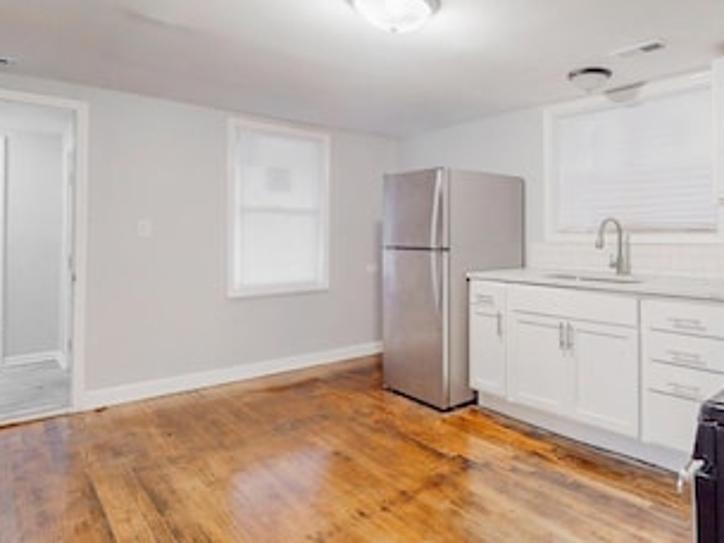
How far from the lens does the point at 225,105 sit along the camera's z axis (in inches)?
180

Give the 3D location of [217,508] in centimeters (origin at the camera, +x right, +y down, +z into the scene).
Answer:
(-55, 99, 271)

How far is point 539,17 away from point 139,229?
3.17 meters

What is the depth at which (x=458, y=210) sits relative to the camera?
148 inches

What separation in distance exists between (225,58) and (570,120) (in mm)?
2228

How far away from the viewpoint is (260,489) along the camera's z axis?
9.31 feet

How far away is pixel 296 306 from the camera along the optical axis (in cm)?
509

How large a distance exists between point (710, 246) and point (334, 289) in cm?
325

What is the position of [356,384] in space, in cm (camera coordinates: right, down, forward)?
(1, 84, 449)

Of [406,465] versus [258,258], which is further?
[258,258]

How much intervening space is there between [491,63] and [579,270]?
5.17ft

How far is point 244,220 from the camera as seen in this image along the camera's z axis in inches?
194

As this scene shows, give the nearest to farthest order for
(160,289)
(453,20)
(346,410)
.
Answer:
(453,20)
(346,410)
(160,289)

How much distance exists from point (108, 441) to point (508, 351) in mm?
2276

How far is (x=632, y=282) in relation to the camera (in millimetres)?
3018

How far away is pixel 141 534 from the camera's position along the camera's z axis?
257 cm

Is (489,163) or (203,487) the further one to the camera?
(489,163)

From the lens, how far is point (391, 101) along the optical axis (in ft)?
13.4

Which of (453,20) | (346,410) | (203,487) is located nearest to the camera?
(453,20)

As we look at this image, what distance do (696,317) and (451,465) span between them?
1398 mm

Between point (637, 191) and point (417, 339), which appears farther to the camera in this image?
point (417, 339)

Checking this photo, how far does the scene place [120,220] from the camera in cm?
439

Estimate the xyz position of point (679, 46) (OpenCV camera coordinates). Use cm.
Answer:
(162, -116, 252)
